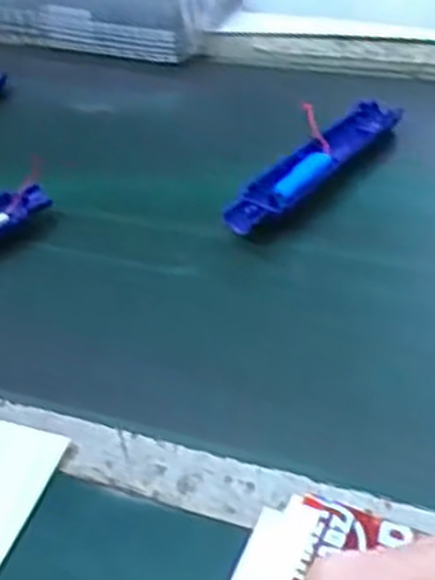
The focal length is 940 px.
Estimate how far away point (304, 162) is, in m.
0.662
